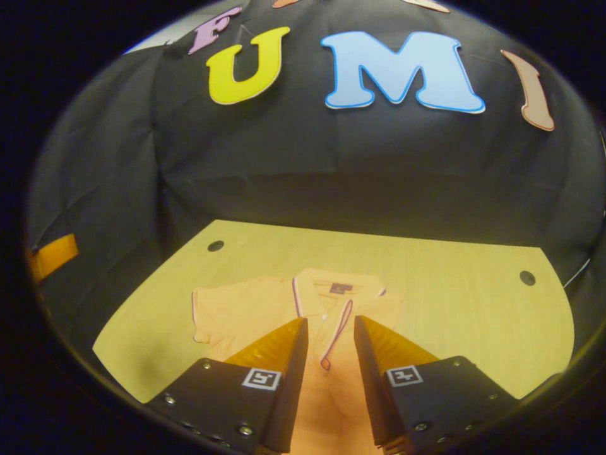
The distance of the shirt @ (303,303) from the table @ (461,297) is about 302 mm.
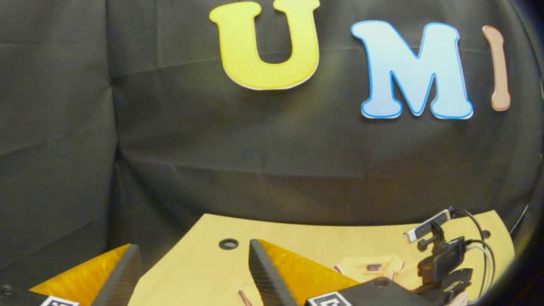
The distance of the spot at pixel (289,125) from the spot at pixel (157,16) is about 780 mm.
